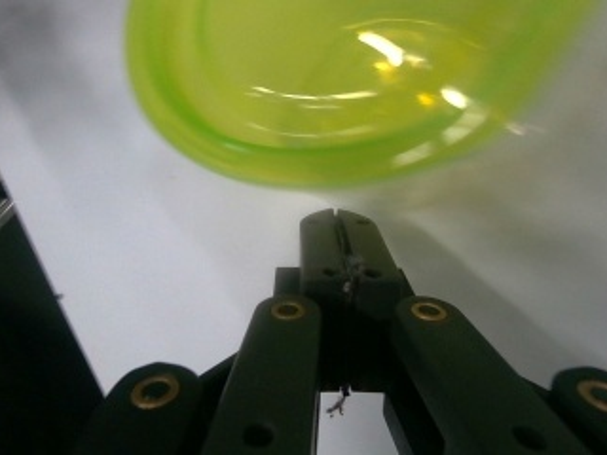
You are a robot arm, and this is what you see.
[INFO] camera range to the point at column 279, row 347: 6.3 cm
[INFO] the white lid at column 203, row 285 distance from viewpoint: not in the image
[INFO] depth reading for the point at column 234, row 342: 13.4 cm
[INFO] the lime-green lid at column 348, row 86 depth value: 14.7 cm
